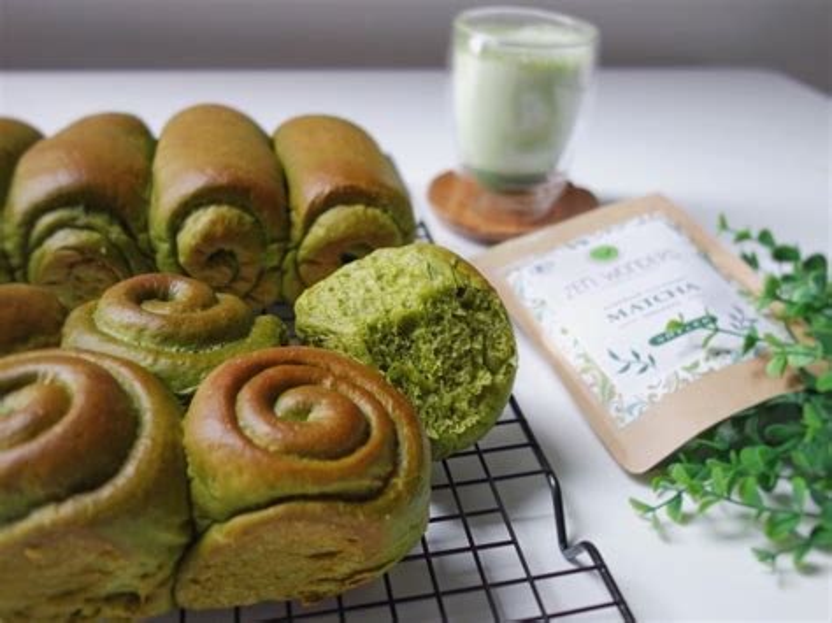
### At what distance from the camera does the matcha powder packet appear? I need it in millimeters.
The camera is 577 millimeters from the matcha powder packet.

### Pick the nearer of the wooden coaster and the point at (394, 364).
I'd say the point at (394, 364).

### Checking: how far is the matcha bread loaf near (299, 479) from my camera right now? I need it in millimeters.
Depth: 433 millimeters.

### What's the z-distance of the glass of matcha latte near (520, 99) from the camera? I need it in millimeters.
It's roughly 671 millimeters from the lens.

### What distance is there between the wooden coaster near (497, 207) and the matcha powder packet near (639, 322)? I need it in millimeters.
About 160 millimeters apart.

